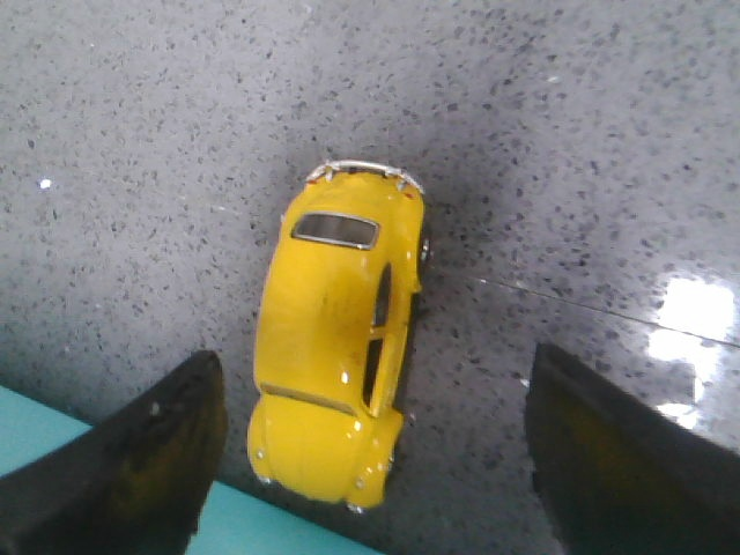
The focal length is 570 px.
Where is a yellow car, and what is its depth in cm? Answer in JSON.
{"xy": [342, 282], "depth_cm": 16.3}
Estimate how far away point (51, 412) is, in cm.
21.2
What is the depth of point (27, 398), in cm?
22.0
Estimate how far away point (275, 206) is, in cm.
21.0
